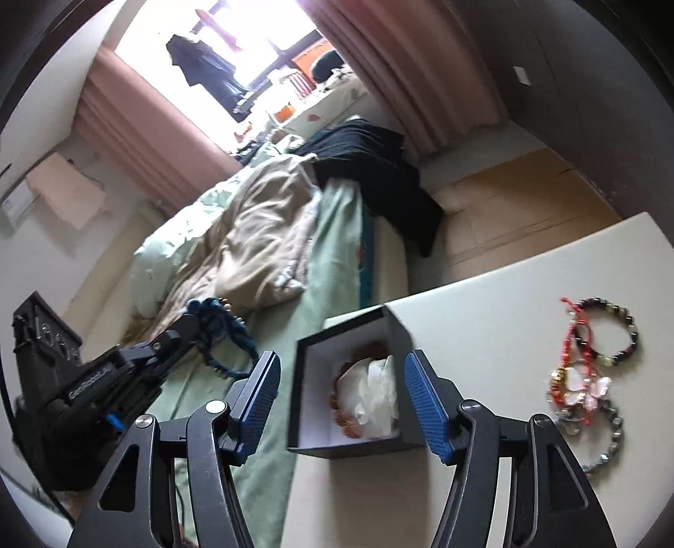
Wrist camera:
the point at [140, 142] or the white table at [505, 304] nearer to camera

The white table at [505, 304]

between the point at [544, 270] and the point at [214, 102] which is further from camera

The point at [214, 102]

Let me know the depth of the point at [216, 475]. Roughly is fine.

About 5cm

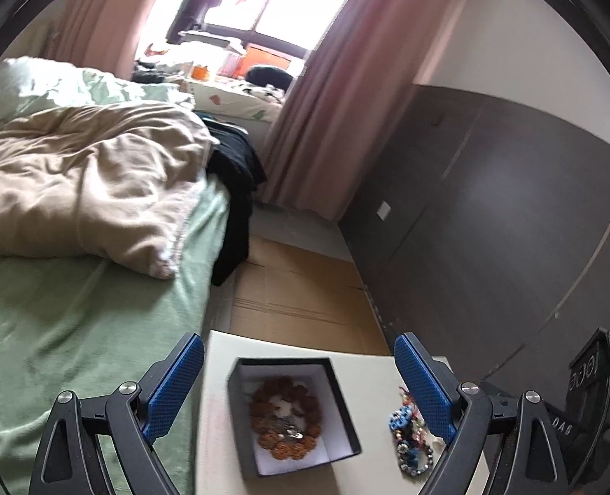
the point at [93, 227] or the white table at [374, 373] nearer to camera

The point at [93, 227]

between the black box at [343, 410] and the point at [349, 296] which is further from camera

The point at [349, 296]

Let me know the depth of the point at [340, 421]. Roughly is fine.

About 21cm

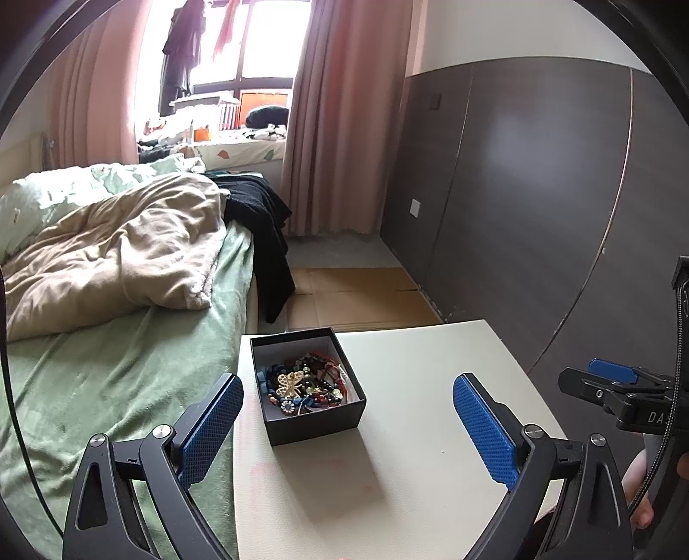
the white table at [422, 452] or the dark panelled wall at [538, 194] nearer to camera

The white table

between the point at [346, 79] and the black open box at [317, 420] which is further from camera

The point at [346, 79]

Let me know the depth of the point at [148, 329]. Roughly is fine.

About 34cm

